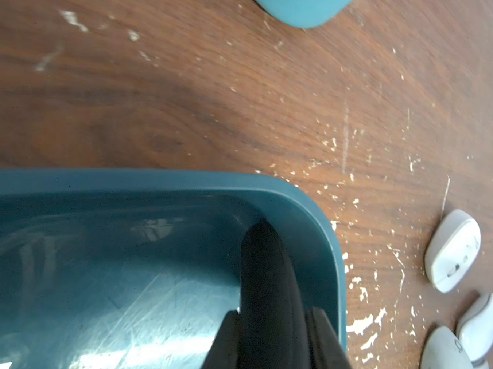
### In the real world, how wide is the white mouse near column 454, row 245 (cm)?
Looks like 5.3 centimetres.

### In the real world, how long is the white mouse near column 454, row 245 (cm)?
8.5 centimetres.

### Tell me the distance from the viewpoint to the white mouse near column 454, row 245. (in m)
About 0.268 metres from the camera.

